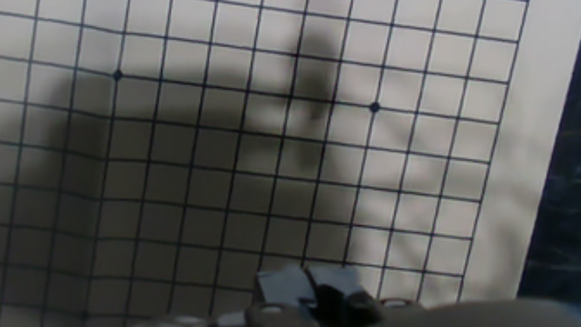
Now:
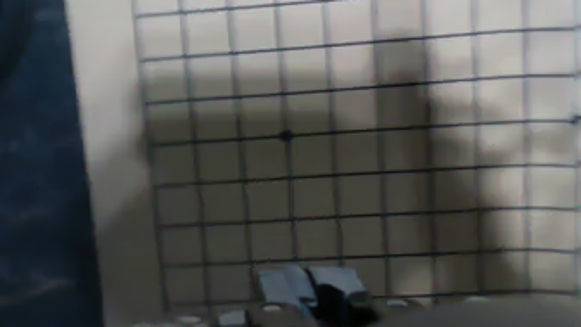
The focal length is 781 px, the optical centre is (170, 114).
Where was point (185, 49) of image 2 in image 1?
out of view
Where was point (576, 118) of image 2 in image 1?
[123, 76]
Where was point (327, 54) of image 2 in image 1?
out of view
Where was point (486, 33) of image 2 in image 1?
out of view
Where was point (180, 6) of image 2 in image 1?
out of view
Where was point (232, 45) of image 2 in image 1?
out of view
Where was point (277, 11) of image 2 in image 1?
out of view
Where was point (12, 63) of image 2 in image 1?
out of view
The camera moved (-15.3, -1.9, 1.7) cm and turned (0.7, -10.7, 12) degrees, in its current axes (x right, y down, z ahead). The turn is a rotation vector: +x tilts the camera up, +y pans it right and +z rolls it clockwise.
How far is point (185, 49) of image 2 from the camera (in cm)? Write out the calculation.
Match in image 1: out of view, so can't triangulate
Depth ≈ 39.6 cm
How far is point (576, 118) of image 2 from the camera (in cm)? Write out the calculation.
Match in image 1: (123, 76)
Lens distortion: small
With the camera's turn undone = (123, 76) rotated by (-0.7, 10.7, -12) degrees = (262, 81)
Parallax in x = 262 - 576 = -314 px
Pixels from centre = 262 - 170 = 92 px
Depth = (focal length · move right - pixels from centre · move ahead) / parallax = (781 · (-15.3) - 92 · 1.7) / (-314) = (-11949.3 - 156.4) / (-314) = -12105.7 / (-314) = 38.6 cm
